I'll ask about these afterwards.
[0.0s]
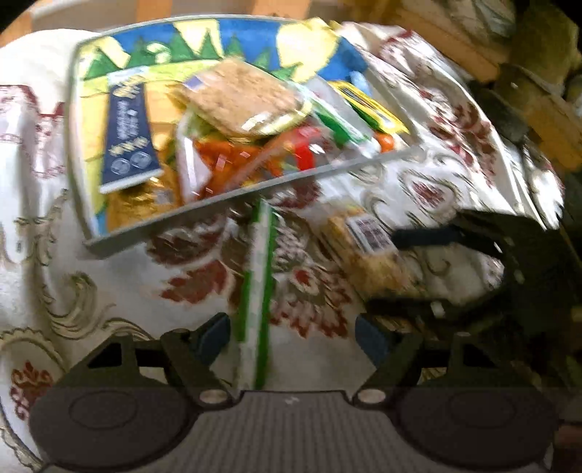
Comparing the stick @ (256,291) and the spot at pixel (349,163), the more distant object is the spot at pixel (349,163).
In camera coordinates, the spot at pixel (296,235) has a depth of 0.199 m.
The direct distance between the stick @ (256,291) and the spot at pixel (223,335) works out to 0.039 m.
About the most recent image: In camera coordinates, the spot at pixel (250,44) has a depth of 0.265 m.
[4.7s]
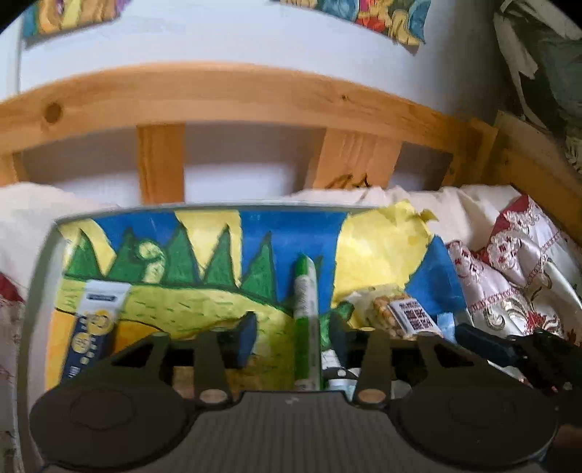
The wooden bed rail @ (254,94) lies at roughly 0.210 m from the camera.
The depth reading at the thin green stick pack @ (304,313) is 0.192 m.
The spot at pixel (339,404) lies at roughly 0.056 m from the camera.
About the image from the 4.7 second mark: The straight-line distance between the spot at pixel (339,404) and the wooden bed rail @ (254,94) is 0.239 m.
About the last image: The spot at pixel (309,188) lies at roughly 0.308 m from the camera.
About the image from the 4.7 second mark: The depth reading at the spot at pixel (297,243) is 0.231 m.
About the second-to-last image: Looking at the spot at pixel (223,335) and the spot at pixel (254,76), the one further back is the spot at pixel (254,76).
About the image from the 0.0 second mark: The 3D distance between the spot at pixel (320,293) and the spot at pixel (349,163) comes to 0.119 m.
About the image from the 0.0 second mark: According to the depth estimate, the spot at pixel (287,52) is 0.291 m from the camera.
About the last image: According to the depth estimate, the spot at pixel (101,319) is 0.155 m from the camera.
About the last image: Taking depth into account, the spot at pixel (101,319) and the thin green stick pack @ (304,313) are 0.152 m apart.
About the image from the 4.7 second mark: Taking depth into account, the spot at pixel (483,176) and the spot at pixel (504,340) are 0.375 m apart.
